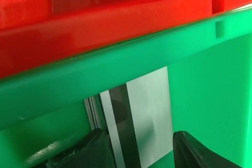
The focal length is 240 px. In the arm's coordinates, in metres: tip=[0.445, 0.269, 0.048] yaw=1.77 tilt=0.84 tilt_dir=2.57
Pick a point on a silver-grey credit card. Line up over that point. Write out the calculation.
Silver-grey credit card: pixel (149, 122)
Spot straight below the gripper: (127, 126)
Offset right in the picture ≈ 0.020 m
Offset up in the picture ≈ -0.002 m
Picture right, in the arm's axes = (cos(yaw), sin(yaw)) = (cos(1.77), sin(1.77)) = (-0.198, 0.980)
Picture up, in the arm's axes = (-sin(yaw), cos(yaw)) = (-0.980, -0.198)
Move = offset right × picture right + offset up × picture up = 0.020 × (-0.198, 0.980) + (-0.002) × (-0.980, -0.198) = (-0.002, 0.020) m
Goal = tip + move = (0.445, 0.269) + (-0.002, 0.020) = (0.443, 0.289) m
Length of the move = √((-0.002)² + 0.020²) = 0.02010 m
Lined up already (within 0.02 m)? 0.02010 ≥ 0.02, so no
